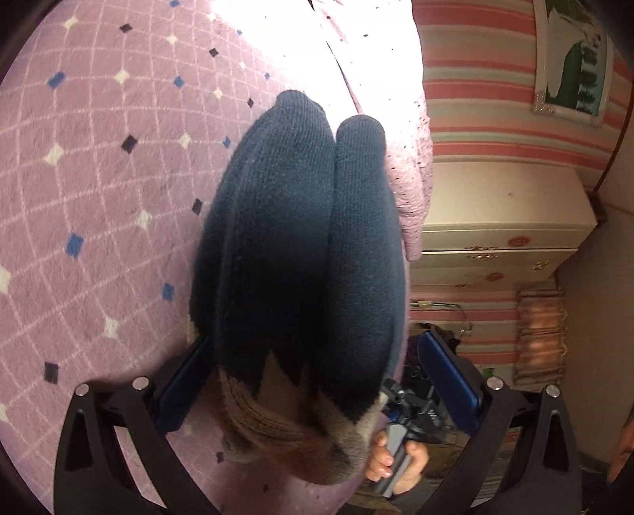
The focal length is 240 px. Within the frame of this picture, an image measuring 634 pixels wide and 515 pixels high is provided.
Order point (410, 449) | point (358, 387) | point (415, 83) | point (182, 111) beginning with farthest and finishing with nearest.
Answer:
point (415, 83)
point (410, 449)
point (358, 387)
point (182, 111)

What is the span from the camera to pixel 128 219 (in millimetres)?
80

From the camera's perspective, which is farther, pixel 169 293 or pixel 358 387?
pixel 358 387

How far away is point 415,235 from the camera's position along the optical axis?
1013mm

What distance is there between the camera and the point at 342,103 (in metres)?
0.349

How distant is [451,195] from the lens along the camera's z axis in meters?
1.500

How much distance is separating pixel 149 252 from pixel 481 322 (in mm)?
3133

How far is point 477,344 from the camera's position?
2.306m

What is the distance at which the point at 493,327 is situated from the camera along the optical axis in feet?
7.459

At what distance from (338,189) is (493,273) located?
247.9 cm

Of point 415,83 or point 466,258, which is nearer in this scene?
point 415,83

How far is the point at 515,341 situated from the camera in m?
2.077

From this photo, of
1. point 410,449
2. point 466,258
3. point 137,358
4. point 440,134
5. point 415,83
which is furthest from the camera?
point 466,258

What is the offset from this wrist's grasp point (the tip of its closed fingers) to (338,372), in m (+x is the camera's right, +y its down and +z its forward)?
(0.013, 0.031, 0.002)

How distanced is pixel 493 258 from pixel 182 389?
7.345ft

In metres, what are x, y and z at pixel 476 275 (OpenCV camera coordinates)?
(1.591, 0.156, 2.072)

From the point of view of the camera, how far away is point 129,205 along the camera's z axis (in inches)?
3.13

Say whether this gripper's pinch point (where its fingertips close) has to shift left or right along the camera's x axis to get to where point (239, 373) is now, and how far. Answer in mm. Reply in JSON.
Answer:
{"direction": "left", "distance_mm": 34}

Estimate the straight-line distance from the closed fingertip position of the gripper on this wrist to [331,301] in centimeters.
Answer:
2.0

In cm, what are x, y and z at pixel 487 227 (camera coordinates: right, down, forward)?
(115.0, -21.9, 135.3)

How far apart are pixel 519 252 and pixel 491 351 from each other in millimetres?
1400

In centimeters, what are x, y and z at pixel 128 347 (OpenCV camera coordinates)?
(-8.0, 3.7, 7.6)

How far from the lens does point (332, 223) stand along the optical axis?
15.8cm

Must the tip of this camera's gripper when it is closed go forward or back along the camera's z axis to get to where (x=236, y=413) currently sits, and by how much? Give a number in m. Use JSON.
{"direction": "back", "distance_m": 0.043}

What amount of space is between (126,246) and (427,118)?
0.940 meters

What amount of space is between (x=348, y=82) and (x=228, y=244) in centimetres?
45.1

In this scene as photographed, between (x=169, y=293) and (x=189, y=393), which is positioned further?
(x=169, y=293)
